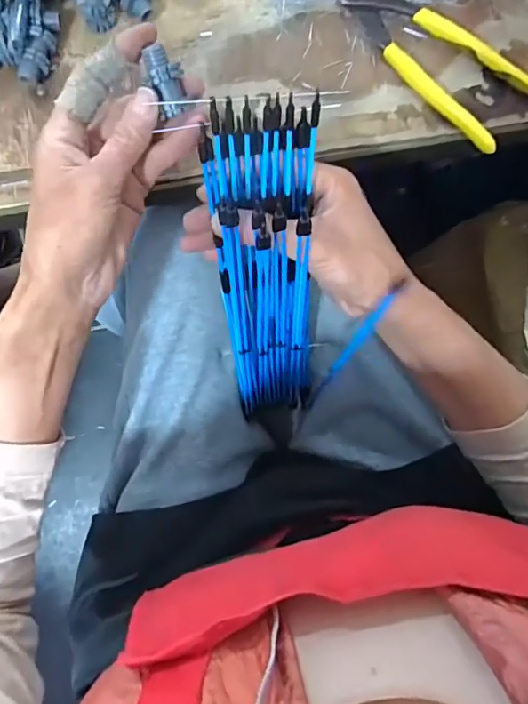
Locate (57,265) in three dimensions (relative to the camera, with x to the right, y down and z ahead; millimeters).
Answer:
(-109, -46, 253)

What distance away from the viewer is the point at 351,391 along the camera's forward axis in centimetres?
45.3

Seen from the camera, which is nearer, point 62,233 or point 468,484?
point 62,233

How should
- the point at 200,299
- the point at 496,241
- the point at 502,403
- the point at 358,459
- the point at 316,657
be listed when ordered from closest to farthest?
the point at 316,657, the point at 502,403, the point at 200,299, the point at 358,459, the point at 496,241

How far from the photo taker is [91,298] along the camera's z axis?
278mm

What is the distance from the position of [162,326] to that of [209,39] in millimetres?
229

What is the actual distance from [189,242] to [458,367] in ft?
0.610

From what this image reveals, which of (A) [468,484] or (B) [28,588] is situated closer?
(B) [28,588]

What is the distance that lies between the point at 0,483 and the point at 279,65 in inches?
13.61

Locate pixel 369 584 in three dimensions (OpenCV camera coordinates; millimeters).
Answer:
(46, 102, 248)

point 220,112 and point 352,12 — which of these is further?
point 352,12

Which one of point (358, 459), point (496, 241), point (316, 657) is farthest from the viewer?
point (496, 241)

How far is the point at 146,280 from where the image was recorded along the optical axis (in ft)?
1.417

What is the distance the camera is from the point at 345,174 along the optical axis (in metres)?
0.295

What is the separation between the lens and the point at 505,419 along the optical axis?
348 mm

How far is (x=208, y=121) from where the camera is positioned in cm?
27.0

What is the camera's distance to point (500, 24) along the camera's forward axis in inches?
14.81

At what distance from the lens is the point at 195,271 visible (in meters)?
0.406

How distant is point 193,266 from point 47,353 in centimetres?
16.0

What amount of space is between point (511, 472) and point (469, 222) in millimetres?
331

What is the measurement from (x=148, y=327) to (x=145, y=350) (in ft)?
0.069

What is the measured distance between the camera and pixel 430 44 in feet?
1.208

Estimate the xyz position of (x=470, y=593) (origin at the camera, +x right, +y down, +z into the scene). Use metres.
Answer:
(0.087, 0.101, 0.242)
